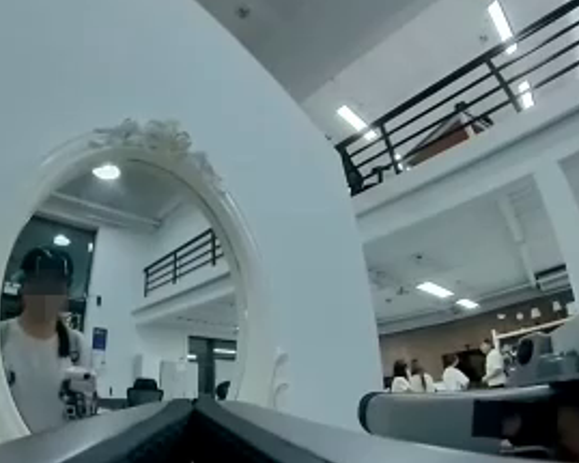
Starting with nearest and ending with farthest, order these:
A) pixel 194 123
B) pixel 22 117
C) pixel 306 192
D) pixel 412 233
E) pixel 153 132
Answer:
pixel 22 117
pixel 153 132
pixel 194 123
pixel 306 192
pixel 412 233

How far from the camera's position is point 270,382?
1.967 feet

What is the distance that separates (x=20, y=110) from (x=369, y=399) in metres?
0.644

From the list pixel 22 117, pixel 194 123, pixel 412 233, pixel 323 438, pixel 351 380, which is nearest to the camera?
pixel 323 438

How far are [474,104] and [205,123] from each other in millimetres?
3265

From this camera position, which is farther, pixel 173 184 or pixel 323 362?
pixel 323 362

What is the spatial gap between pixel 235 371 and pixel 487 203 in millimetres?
3064

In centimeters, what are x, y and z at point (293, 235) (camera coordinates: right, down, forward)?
(1.3, 1.2, 92.6)

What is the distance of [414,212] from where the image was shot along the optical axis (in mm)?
3025

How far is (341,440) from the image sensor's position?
80mm

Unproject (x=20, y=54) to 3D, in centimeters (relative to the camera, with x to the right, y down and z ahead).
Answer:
(-50.2, -36.6, 44.6)

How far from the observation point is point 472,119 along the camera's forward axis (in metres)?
3.067

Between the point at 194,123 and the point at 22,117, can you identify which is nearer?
the point at 22,117

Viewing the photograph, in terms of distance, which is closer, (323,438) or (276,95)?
(323,438)

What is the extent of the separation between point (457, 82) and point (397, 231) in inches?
67.12

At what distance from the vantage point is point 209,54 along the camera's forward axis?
3.211ft

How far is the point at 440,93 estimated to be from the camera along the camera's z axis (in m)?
3.400

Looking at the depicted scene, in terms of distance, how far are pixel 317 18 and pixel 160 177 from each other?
164.34 inches

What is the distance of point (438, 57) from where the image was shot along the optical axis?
4.207 metres

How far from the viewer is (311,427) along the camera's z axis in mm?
89

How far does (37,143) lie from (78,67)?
9.41 inches

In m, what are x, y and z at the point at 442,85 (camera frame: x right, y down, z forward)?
(1.638, -1.479, 3.281)

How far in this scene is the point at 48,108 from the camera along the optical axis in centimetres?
46.4
